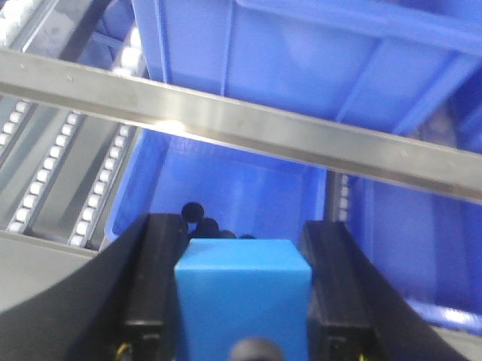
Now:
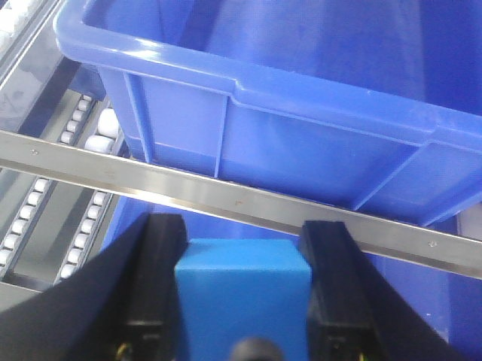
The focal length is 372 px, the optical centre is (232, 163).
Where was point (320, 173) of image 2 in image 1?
[309, 82]
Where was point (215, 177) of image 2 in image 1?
[221, 95]
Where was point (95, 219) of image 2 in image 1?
[107, 184]
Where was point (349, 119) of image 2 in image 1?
[326, 12]
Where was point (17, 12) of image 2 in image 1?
out of view
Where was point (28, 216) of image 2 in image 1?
[45, 181]
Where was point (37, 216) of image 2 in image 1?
[53, 181]
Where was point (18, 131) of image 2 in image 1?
[57, 58]
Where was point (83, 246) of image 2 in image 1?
[96, 205]
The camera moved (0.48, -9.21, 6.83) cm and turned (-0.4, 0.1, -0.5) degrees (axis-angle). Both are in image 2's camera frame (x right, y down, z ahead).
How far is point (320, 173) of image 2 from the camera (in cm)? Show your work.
In image 1: (309, 82)
Lens distortion: small
Without the rotation = (309, 82) rotated by (0.4, -0.1, 0.5) degrees = (309, 80)
Shift in y = 80 - 173 = -93 px
Pixels from centre = 80 - 163 = -83 px
Depth = (focal length * move down - pixels from centre * move ahead) / shift = (372 * (-9.21) - (-83) * 6.83) / (-93) = (-3426.12 - (-566.89)) / (-93) = -2859.23 / (-93) = 30.7 cm
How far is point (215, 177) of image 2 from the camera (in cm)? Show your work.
In image 1: (221, 95)
Lens distortion: small
Without the rotation = (221, 95) rotated by (0.4, -0.1, 0.5) degrees = (221, 92)
Shift in y = 92 - 177 = -85 px
Pixels from centre = 92 - 163 = -71 px
Depth = (focal length * move down - pixels from centre * move ahead) / shift = (372 * (-9.21) - (-71) * 6.83) / (-85) = (-3426.12 - (-484.93)) / (-85) = -2941.19 / (-85) = 34.6 cm
